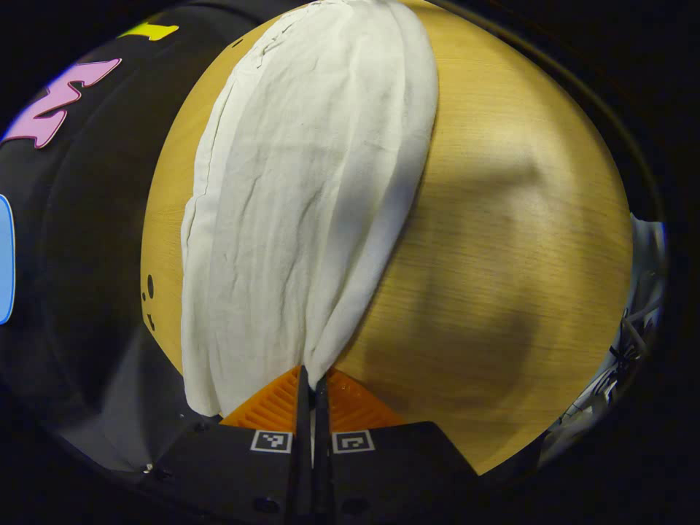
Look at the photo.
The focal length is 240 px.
front-most of the point at [394, 108], the point at [123, 218]: The point at [394, 108].
front-most of the point at [386, 100], the point at [138, 275]: The point at [386, 100].
front-most of the point at [329, 296], the point at [476, 217]: The point at [476, 217].
